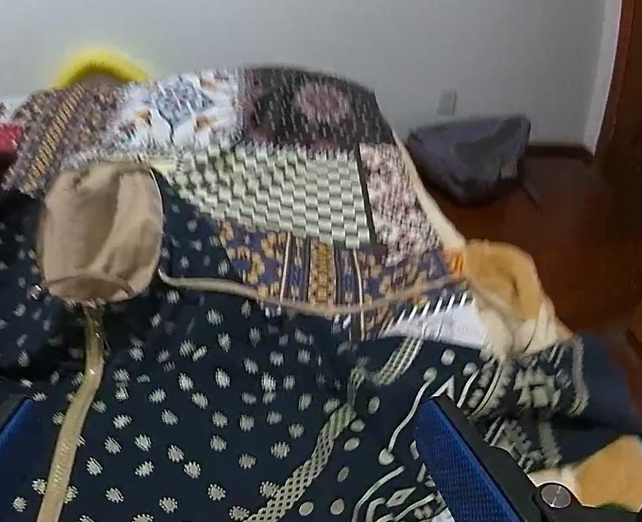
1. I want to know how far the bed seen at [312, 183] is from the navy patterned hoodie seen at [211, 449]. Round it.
roughly 37 cm
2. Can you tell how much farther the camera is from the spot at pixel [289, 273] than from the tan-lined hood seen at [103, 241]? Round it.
roughly 7 cm
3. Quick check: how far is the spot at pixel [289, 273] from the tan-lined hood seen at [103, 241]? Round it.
roughly 16 cm
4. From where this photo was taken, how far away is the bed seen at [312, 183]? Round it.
roughly 55 cm
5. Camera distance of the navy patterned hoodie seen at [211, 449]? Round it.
roughly 24 cm
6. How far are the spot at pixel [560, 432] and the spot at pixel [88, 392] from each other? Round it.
roughly 31 cm
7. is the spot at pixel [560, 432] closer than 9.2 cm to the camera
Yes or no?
no
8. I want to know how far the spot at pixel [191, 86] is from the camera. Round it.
roughly 63 cm
